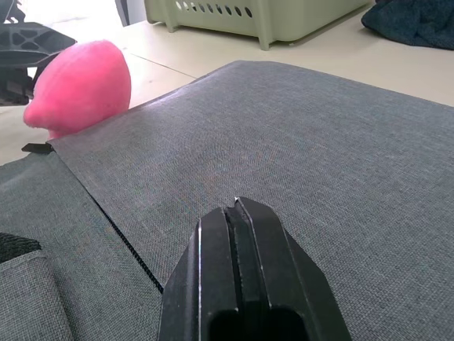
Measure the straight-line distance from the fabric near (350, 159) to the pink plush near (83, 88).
about 176 millimeters
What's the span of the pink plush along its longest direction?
about 78 millimeters
